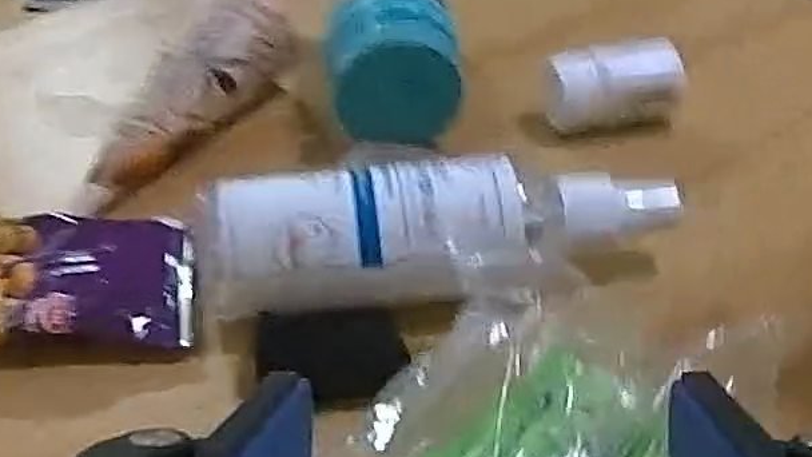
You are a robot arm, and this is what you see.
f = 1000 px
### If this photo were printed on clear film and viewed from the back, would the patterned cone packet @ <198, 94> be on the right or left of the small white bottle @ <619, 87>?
right

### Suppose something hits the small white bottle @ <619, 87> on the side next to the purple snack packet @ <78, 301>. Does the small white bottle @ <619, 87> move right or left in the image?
right

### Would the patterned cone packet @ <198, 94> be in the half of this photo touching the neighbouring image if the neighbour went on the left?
yes

